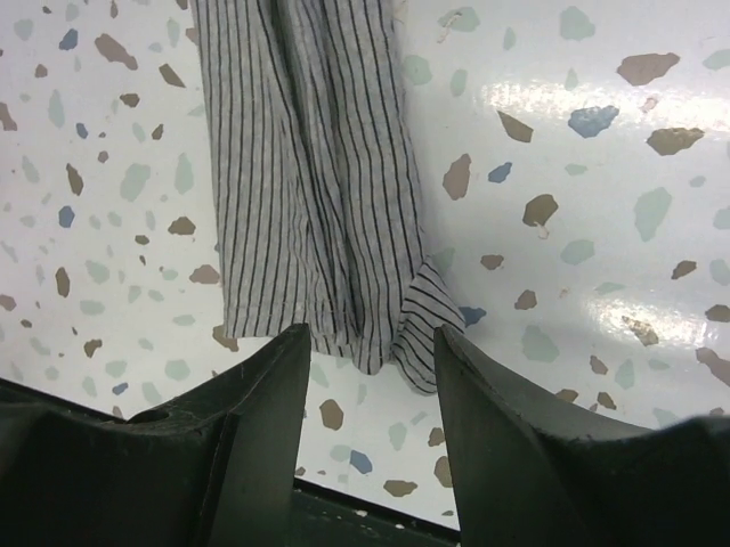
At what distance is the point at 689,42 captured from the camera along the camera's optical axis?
0.17m

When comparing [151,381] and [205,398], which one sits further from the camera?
[151,381]

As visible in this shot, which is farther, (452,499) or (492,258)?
(452,499)

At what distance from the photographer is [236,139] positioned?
0.23 m

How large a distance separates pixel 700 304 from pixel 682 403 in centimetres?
4.6

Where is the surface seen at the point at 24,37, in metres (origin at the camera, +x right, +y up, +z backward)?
(-0.207, 0.144, -0.263)

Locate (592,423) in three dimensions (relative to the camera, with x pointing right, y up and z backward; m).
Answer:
(0.035, -0.023, -0.070)

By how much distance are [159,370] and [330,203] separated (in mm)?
168

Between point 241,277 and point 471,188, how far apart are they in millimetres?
131

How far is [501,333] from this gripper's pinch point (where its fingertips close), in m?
0.09

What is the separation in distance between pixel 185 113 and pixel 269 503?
0.711 ft

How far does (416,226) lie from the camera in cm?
21.3

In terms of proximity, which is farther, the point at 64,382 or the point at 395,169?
the point at 64,382

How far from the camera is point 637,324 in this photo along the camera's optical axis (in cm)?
19.7

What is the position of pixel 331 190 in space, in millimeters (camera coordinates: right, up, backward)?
(-20, 43, -214)

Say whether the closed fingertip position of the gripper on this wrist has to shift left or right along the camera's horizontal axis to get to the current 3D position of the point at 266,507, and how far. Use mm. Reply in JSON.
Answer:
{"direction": "left", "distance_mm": 21}

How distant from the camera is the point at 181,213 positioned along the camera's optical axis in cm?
25.7

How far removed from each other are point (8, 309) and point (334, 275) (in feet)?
0.87

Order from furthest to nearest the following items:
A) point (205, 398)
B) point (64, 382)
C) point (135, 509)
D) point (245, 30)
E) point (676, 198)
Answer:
point (64, 382) > point (245, 30) > point (676, 198) > point (205, 398) > point (135, 509)

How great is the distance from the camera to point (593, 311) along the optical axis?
0.20 meters

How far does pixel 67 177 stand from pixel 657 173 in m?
0.32

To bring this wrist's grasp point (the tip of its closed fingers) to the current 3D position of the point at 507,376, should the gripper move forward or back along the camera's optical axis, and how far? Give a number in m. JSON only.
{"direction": "back", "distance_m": 0.052}

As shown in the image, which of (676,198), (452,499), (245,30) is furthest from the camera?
(452,499)

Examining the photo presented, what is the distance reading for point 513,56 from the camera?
189 mm

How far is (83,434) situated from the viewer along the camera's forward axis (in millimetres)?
40

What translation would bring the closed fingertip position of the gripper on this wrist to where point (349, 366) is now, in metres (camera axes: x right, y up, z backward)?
(-0.012, -0.029, -0.096)

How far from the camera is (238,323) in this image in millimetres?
253
